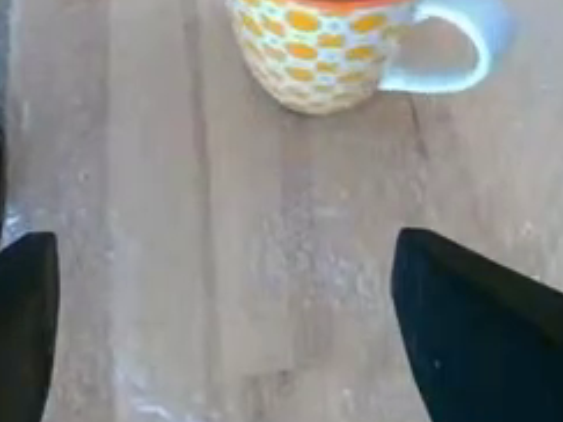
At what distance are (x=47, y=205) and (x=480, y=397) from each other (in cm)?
26.3

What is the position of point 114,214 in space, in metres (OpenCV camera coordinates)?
(-0.072, 0.002, 0.318)

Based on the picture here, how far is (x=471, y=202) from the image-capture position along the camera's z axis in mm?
313

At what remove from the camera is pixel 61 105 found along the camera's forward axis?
33.8cm

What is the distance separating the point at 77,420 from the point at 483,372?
0.23 m

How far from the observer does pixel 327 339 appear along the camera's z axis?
296 millimetres

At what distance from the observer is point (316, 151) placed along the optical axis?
32.4cm

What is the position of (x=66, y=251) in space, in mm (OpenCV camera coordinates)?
(-91, 17, 312)

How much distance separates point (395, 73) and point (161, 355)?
147 millimetres

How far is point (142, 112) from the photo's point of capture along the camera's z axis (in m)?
0.34

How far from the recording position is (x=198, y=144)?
328mm

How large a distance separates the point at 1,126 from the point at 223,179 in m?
0.11

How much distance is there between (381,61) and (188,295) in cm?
11.8

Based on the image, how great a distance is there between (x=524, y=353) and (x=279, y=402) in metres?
0.22

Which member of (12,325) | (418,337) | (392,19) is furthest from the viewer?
(392,19)

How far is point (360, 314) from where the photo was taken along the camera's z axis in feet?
0.98

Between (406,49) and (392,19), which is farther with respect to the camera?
(406,49)

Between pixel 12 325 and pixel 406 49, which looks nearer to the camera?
pixel 12 325

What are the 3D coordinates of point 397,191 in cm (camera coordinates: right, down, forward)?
(4.6, -0.9, 31.6)

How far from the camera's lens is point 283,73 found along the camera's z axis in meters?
0.29

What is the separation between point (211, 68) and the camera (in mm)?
341

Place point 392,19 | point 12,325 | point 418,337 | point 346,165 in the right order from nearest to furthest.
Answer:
point 12,325 < point 418,337 < point 392,19 < point 346,165

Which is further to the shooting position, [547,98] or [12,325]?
[547,98]
